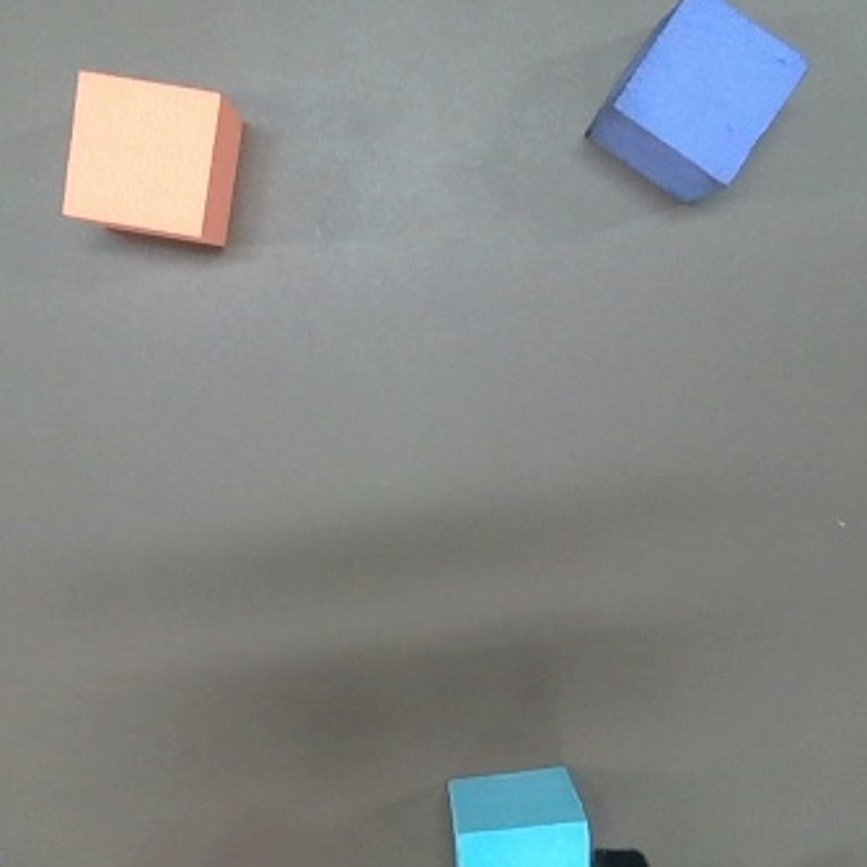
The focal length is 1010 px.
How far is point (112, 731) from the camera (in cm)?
52.6
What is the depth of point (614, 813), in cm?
52.6
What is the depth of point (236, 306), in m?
0.489
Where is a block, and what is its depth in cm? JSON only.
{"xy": [702, 91], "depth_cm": 41.0}
